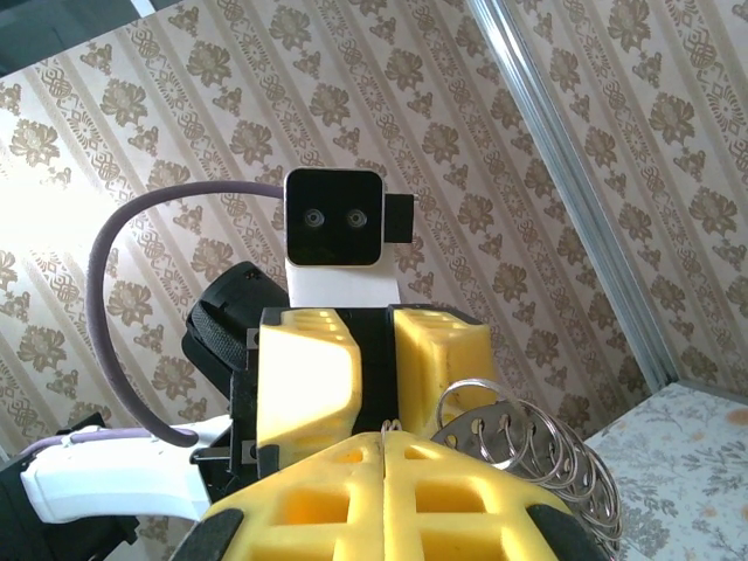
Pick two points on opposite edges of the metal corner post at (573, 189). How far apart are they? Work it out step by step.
True span ≈ 5.1 cm
Edges: (562, 195), (590, 182)
Apparent span = √((590 − 562)² + (195 − 182)²) = 31 px
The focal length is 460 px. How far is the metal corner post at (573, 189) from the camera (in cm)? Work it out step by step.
Depth = focal length × true span / apparent span = 460 × 5.1 / 31 = 75.7 cm
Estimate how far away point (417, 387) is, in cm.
14.2
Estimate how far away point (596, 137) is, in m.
0.72
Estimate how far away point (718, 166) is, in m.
0.57
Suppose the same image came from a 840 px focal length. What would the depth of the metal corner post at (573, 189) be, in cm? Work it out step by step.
Depth = focal length × true span / apparent span = 840 × 5.1 / 31 = 138.2 cm
